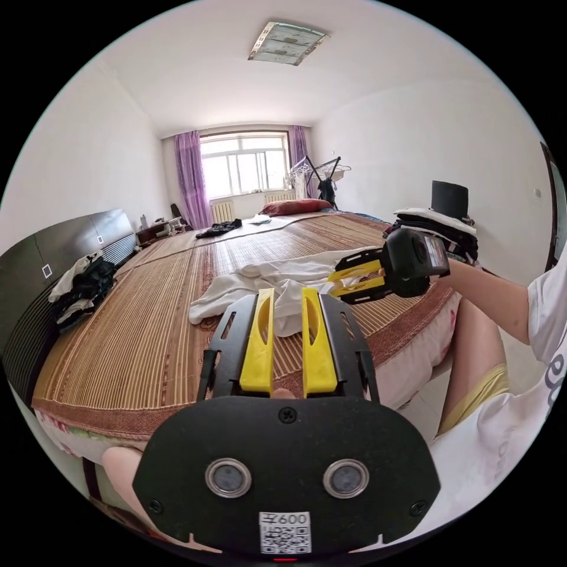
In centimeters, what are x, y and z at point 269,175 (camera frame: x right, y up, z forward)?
(-46.5, 303.0, 390.1)

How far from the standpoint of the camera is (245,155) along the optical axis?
3.433 metres

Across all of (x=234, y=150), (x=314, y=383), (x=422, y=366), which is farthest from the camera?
(x=234, y=150)

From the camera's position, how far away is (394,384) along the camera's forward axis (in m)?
0.242

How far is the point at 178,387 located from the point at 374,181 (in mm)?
3727

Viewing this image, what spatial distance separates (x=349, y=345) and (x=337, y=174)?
3645 mm

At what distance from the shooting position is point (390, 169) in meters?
2.135

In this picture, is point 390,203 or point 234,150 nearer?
point 390,203

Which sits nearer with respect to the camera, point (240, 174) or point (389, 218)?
point (389, 218)

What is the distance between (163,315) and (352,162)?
4.056 metres

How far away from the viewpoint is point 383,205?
8.576ft

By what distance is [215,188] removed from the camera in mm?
3557

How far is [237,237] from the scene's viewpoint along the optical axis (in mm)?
1081

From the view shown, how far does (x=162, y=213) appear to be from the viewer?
9.038 feet

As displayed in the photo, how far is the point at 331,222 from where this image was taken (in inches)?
43.83

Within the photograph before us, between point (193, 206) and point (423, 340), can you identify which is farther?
point (193, 206)

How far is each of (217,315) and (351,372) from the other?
395 mm

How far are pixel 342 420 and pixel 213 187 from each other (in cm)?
471.3

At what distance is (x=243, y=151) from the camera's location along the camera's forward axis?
3.372 m

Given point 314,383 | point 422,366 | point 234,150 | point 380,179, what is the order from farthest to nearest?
point 234,150, point 380,179, point 422,366, point 314,383

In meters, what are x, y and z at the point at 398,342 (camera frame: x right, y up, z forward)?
(0.227, -0.108, 0.280)

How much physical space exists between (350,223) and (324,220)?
205 mm

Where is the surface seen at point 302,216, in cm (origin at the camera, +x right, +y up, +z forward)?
(13.6, 61.6, 135.5)
